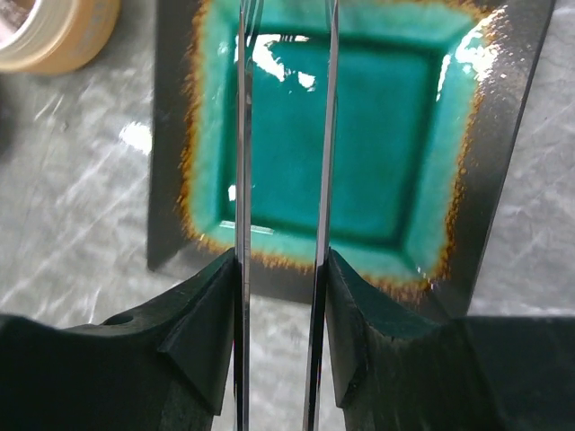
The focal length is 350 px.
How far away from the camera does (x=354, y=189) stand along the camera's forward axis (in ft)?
0.72

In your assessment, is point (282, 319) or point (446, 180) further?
point (282, 319)

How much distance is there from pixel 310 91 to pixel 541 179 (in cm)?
14.9

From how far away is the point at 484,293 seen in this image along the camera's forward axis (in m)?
0.23

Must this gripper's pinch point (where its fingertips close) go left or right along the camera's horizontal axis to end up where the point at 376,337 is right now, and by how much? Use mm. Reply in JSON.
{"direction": "right", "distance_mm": 19}

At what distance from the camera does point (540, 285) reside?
0.23 metres

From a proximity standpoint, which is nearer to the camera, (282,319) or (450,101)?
(450,101)

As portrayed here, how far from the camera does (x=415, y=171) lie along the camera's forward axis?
210 millimetres

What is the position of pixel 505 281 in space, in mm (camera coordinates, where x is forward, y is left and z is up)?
(231, -139, -45)

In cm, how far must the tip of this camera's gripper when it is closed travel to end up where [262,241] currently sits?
8.5

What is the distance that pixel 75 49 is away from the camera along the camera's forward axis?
0.21 metres

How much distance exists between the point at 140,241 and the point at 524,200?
10.36 inches

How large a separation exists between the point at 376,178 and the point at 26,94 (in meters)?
0.25

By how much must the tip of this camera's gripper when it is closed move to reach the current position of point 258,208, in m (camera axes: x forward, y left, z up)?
(0.082, 0.018, 0.022)

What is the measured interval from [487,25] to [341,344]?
0.18 m

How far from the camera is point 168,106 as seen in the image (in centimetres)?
21.1

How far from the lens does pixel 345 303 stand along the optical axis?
0.292ft

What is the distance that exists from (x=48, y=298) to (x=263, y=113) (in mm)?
240

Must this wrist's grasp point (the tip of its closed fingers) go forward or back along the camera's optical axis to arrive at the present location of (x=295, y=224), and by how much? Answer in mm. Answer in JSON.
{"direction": "forward", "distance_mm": 81}

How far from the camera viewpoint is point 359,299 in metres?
0.09

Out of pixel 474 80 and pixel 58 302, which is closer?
pixel 474 80

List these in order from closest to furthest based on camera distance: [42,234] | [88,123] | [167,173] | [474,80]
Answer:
1. [474,80]
2. [167,173]
3. [88,123]
4. [42,234]

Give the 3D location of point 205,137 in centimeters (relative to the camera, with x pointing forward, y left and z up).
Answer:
(22.1, 5.6, 4.7)

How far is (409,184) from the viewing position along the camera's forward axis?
0.21m

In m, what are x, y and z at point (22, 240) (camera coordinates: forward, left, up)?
(0.281, 0.218, -0.021)

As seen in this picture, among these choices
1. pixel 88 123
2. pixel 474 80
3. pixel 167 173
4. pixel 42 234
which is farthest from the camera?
pixel 42 234

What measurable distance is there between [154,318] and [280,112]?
0.16m
